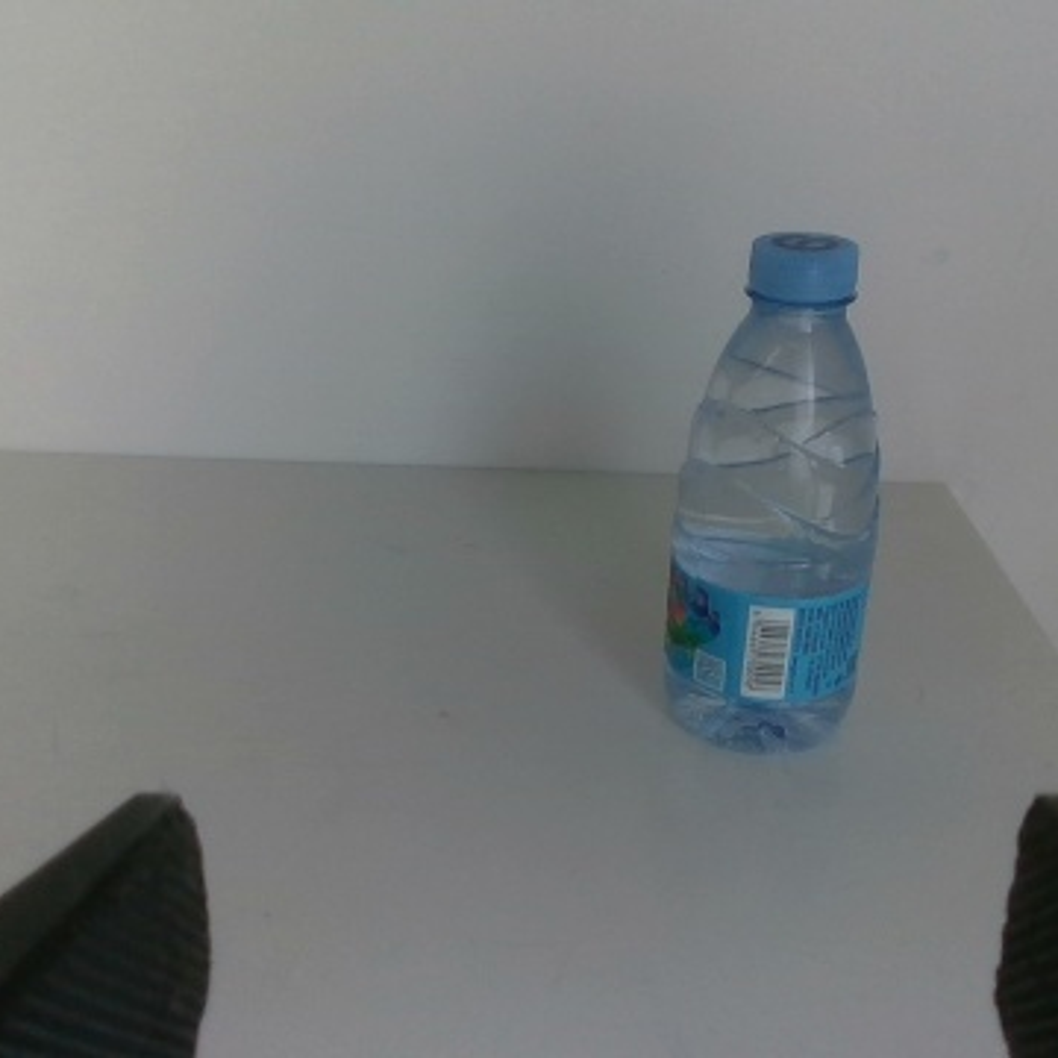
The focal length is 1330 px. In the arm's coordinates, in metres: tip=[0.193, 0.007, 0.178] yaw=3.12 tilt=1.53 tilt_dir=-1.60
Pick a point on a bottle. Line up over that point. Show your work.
Bottle: at (774, 509)
Going straight down, the gripper lands: below the image
Offset right in the image ≈ 0.068 m
Offset up in the image ≈ 0.283 m
Image right, in the arm's axes = (cos(yaw), sin(yaw)) = (cos(3.12), sin(3.12)) = (-1.000, 0.022)
Image up, in the arm's axes = (-sin(yaw), cos(yaw)) = (-0.022, -1.000)
Move = offset right × image right + offset up × image up = 0.068 × (-1.000, 0.022) + 0.283 × (-0.022, -1.000) = (-0.074, -0.282) m
Target = tip + move = (0.193, 0.007) + (-0.074, -0.282) = (0.119, -0.275) m
Length of the move = √((-0.074)² + (-0.282)²) = 0.292 m
Lined up to begin with (within 0.02 m)? 0.292 ≥ 0.02, so no
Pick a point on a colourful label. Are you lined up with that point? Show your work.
Colourful label: at (762, 648)
Going straight down, the gripper lands: below the image
Offset right in the image ≈ 0.070 m
Offset up in the image ≈ 0.280 m
Image right, in the arm's axes = (cos(yaw), sin(yaw)) = (cos(3.12), sin(3.12)) = (-1.000, 0.022)
Image up, in the arm's axes = (-sin(yaw), cos(yaw)) = (-0.022, -1.000)
Move = offset right × image right + offset up × image up = 0.070 × (-1.000, 0.022) + 0.280 × (-0.022, -1.000) = (-0.076, -0.278) m
Target = tip + move = (0.193, 0.007) + (-0.076, -0.278) = (0.117, -0.271) m
Length of the move = √((-0.076)² + (-0.278)²) = 0.288 m
Lined up (within 0.02 m)? 0.288 ≥ 0.02, so no
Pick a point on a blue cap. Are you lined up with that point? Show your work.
Blue cap: at (800, 268)
Going straight down, the gripper lands: below the image
Offset right in the image ≈ 0.067 m
Offset up in the image ≈ 0.286 m
Image right, in the arm's axes = (cos(yaw), sin(yaw)) = (cos(3.12), sin(3.12)) = (-1.000, 0.022)
Image up, in the arm's axes = (-sin(yaw), cos(yaw)) = (-0.022, -1.000)
Move = offset right × image right + offset up × image up = 0.067 × (-1.000, 0.022) + 0.286 × (-0.022, -1.000) = (-0.073, -0.285) m
Target = tip + move = (0.193, 0.007) + (-0.073, -0.285) = (0.120, -0.278) m
Length of the move = √((-0.073)² + (-0.285)²) = 0.294 m
Lined up (within 0.02 m)? 0.294 ≥ 0.02, so no
